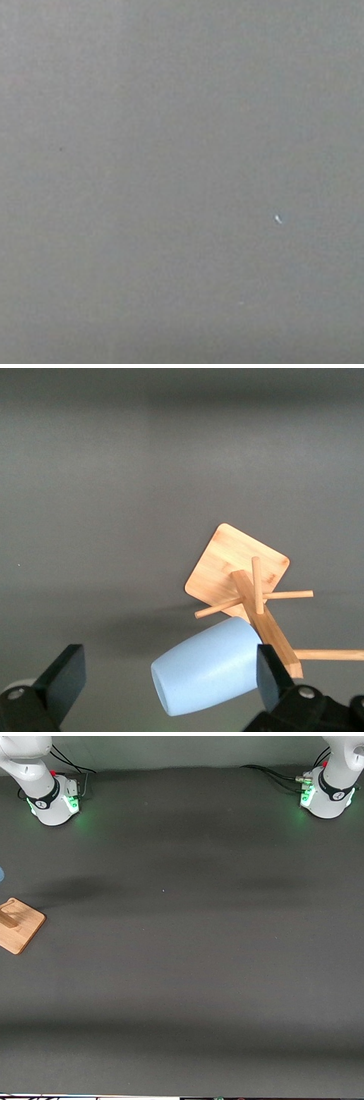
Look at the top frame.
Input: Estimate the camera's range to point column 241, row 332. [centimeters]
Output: Around 58.9 cm.
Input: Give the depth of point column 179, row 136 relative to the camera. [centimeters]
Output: Around 57.3 cm.
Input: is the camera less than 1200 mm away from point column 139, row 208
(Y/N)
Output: Y.
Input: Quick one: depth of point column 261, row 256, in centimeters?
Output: Around 58.8 cm.
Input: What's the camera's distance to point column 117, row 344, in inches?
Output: Around 22.6 in.
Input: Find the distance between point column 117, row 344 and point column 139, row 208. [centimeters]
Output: Around 12.0 cm.
